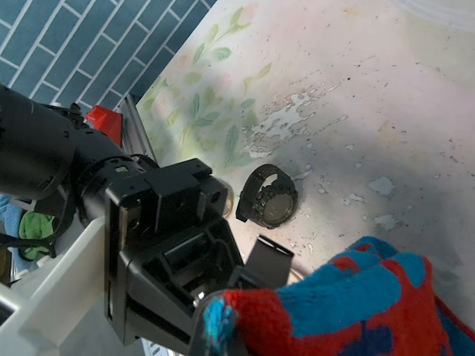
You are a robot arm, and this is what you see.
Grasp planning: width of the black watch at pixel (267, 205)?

6.6 cm.

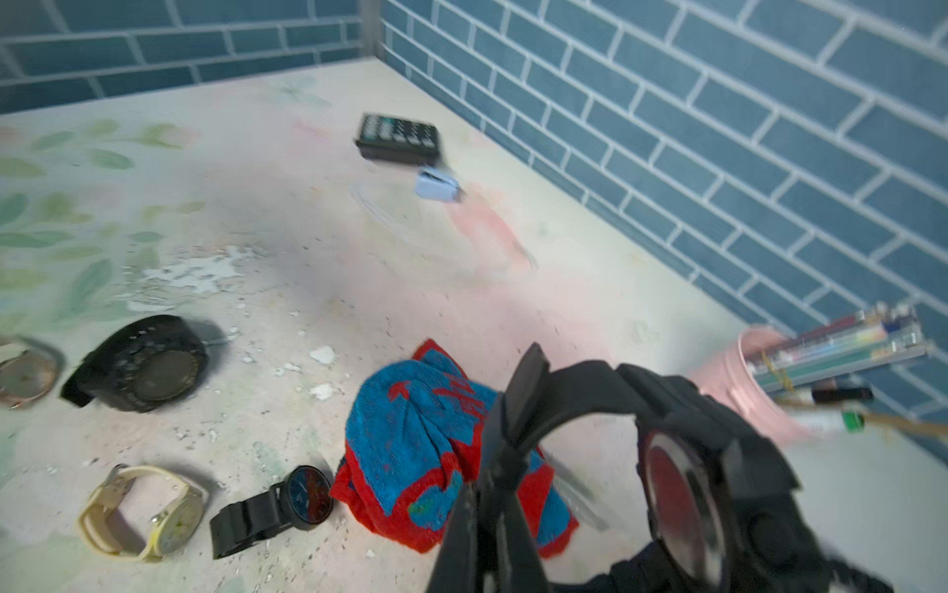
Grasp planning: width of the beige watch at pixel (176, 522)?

6.5 cm.

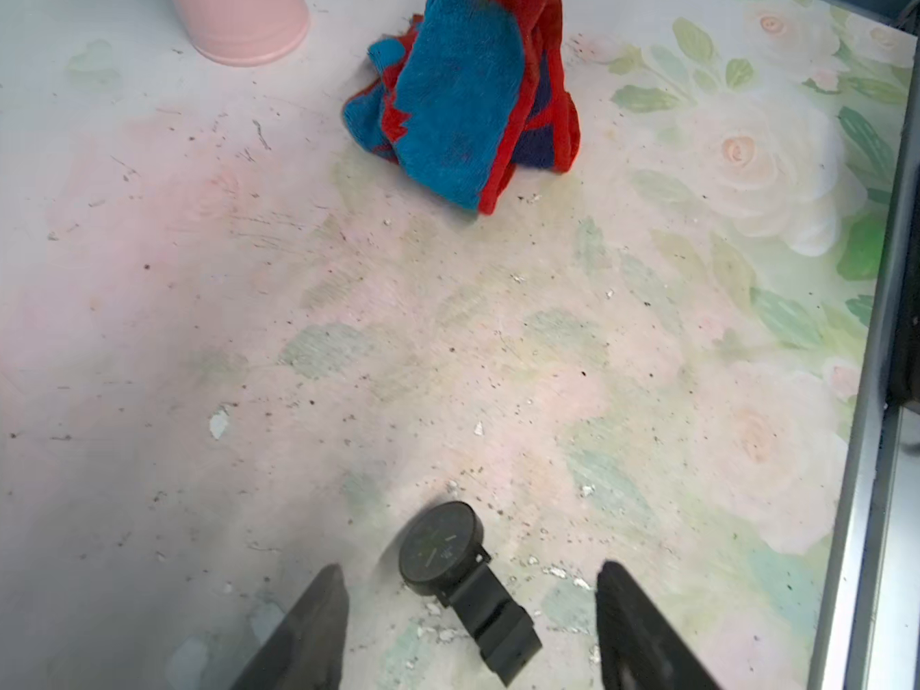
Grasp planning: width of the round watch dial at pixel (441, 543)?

4.1 cm.

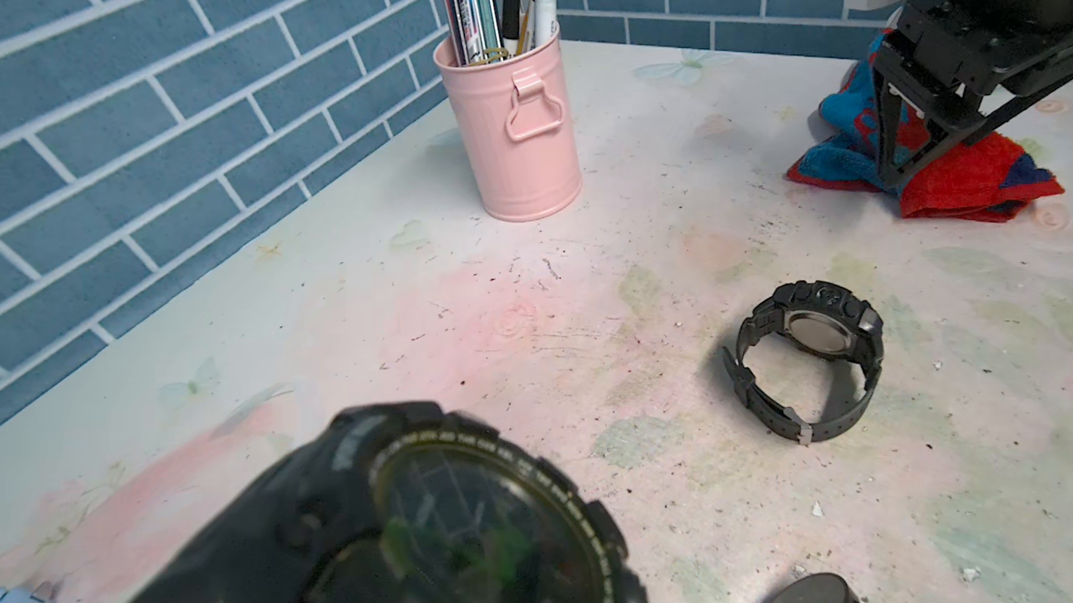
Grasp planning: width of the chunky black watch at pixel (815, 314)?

7.7 cm.

